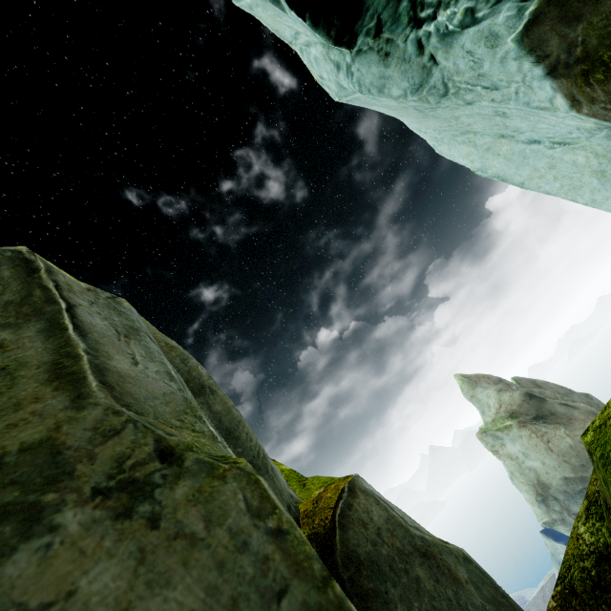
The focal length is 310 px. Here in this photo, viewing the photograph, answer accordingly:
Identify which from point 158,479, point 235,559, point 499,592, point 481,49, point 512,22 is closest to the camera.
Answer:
point 235,559

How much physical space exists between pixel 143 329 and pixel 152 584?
1.32 metres

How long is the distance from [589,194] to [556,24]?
4.72 ft

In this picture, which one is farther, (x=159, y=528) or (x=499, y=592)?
(x=499, y=592)

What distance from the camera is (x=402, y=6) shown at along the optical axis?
149 cm

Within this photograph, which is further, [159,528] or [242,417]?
[242,417]

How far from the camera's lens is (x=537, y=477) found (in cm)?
3441

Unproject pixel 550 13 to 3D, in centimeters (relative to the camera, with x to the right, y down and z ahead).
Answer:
(93, -111, 117)

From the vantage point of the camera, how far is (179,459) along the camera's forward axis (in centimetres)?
71

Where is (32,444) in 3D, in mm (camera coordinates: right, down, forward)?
(-577, 294, 646)

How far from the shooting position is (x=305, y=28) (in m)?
1.71

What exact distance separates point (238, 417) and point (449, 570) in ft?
4.72

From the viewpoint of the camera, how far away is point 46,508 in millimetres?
542

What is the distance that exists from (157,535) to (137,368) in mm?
726

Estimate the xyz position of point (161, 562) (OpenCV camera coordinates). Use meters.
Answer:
(-0.24, 0.44, 0.52)

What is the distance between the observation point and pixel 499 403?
3906cm

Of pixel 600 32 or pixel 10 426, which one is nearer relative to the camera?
pixel 10 426

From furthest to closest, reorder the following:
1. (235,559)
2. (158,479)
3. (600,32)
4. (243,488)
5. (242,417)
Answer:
1. (242,417)
2. (600,32)
3. (243,488)
4. (158,479)
5. (235,559)

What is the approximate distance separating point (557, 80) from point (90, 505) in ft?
7.30

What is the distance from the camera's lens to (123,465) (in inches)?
25.7

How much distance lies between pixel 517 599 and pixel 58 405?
94999mm

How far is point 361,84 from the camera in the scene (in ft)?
6.07

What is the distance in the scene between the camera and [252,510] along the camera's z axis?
0.66 metres
